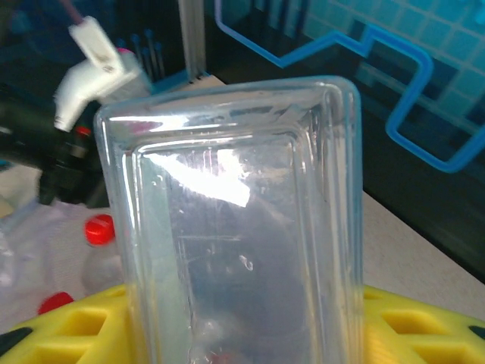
**Question:** Suppose the image is cut down the middle and the two halves trade places. Would the bottle seen at x=101, y=269 then sit in the left-hand half?
A) no
B) yes
**Answer:** A)

**Question:** Tapping the red cap seen at x=100, y=227 on its right edge sends it which way, away from the centre or toward the centre of the image?
A) toward the centre
B) away from the centre
**Answer:** B)

